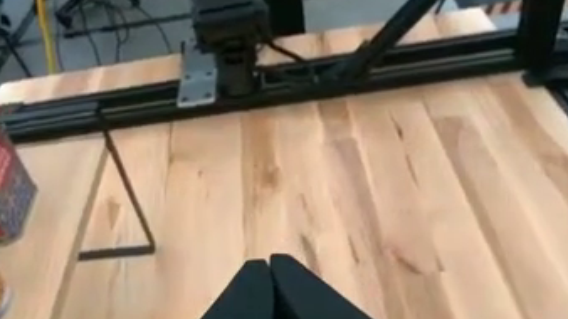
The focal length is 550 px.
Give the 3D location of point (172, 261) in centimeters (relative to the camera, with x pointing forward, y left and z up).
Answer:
(52.7, 11.1, -10.1)

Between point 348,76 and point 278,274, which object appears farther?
point 348,76

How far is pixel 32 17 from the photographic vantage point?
283.2 centimetres

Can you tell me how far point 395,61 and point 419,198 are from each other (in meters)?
0.245

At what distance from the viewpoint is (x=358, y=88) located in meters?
0.710

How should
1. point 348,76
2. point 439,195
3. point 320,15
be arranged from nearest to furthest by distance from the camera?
point 439,195 < point 348,76 < point 320,15

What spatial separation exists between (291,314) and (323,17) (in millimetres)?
2528

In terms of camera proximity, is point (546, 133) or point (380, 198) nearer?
point (380, 198)

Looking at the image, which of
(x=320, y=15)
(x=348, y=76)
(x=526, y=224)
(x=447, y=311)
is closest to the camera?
(x=447, y=311)

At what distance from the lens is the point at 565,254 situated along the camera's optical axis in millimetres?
491

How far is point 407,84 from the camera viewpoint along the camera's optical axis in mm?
713

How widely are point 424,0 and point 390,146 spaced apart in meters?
0.175

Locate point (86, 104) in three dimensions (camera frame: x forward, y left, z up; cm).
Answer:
(74.7, 27.9, 7.7)

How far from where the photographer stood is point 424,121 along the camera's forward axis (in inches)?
25.91

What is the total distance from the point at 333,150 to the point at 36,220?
13.91 inches

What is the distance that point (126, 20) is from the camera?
108.43 inches

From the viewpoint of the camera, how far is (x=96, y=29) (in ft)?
8.884

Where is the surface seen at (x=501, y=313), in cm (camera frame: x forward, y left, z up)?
(45.2, -17.4, -12.4)

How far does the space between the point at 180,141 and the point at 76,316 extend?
0.869 feet

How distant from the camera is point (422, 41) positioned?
2.552ft

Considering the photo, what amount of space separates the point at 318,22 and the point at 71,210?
221.2 cm

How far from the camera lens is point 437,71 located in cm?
71.1

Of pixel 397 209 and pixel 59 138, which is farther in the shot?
pixel 59 138
